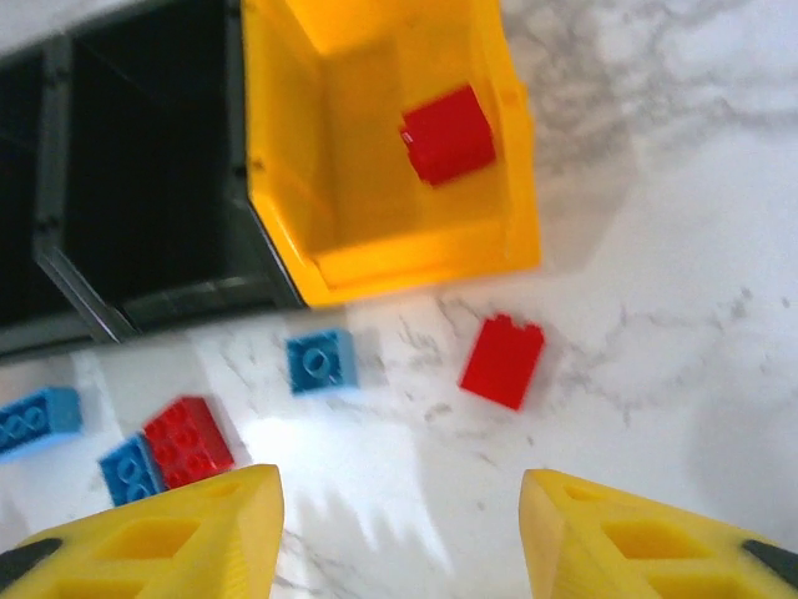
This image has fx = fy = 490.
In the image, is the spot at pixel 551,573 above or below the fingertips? Below
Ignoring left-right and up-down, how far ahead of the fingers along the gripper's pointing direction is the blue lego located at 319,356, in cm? 15.4 cm
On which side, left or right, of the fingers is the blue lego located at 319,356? Left
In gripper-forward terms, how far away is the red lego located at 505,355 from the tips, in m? 0.136 m
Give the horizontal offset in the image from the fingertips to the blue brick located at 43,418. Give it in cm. 22.6 cm to the left
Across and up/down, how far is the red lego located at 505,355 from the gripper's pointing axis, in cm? 4.9 cm to the right / 5.0 cm down
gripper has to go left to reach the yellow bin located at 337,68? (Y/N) Y
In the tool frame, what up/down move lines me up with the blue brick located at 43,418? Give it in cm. 12.1 cm down
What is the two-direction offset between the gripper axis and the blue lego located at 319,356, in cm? 4.4 cm to the left / 6.2 cm down
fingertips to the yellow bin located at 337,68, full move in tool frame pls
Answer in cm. 4.3 cm to the left / 7.8 cm up / 27.9 cm forward
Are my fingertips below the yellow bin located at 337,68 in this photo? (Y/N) Y
